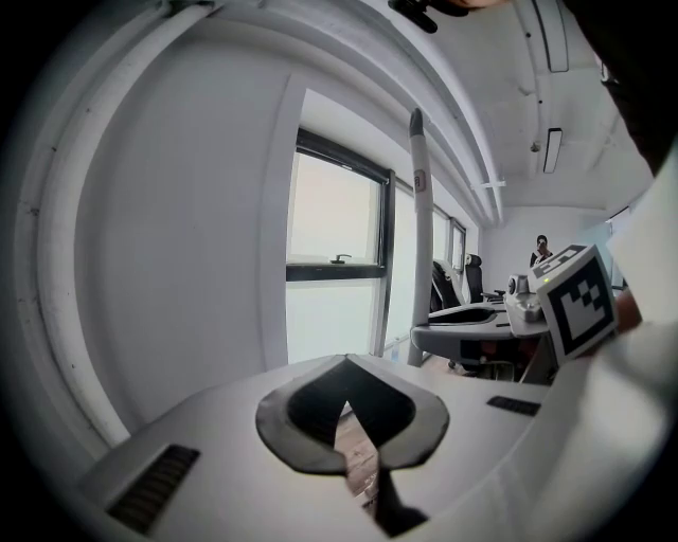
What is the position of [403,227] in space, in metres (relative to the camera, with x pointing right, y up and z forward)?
(0.617, 0.446, 1.486)

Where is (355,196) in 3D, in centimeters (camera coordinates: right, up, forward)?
(11.3, 57.6, 114.1)

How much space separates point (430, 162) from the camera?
117.6 centimetres

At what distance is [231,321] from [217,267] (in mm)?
187

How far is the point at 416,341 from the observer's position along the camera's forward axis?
0.157 metres

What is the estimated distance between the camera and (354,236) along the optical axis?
3.859 feet

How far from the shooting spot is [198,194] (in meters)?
0.372

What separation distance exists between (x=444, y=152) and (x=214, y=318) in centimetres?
198.0

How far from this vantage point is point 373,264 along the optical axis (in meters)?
1.287

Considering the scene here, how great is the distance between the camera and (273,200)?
504 millimetres

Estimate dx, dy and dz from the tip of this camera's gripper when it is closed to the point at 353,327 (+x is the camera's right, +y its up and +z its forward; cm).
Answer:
(9.6, -39.9, 114.5)

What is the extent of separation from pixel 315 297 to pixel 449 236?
236.2 centimetres

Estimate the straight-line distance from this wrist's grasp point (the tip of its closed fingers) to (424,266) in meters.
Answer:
0.120

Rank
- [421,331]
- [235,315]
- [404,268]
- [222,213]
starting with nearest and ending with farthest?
[421,331] < [222,213] < [235,315] < [404,268]

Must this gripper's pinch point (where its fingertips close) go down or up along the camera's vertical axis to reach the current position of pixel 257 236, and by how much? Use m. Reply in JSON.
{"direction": "up", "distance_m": 0.174}

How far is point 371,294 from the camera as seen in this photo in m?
1.333

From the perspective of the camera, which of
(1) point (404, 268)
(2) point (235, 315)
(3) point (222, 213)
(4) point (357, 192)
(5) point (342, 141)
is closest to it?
(3) point (222, 213)

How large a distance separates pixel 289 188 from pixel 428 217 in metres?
0.523

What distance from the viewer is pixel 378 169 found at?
115.3 cm

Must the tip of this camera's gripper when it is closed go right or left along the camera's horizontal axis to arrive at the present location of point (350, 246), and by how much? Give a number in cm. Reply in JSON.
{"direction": "right", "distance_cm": 6.3}

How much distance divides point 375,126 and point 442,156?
0.895m

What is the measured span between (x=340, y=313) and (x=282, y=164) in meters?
0.992

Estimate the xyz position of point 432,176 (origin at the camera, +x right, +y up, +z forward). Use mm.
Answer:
(828, 864, 1194)

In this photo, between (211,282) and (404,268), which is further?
(404,268)

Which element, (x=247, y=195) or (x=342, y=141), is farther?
(x=342, y=141)

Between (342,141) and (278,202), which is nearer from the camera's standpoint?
(278,202)

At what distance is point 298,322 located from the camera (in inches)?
38.43
